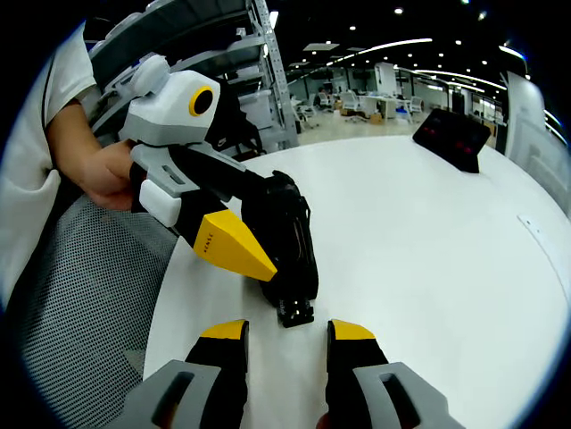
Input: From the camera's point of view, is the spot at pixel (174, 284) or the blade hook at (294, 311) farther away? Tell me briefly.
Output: The spot at pixel (174, 284), I'd say.
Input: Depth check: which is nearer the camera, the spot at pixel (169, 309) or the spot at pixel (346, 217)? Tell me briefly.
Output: The spot at pixel (169, 309) is in front.
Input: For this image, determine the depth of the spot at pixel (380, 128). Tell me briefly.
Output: Close to 301.2cm.
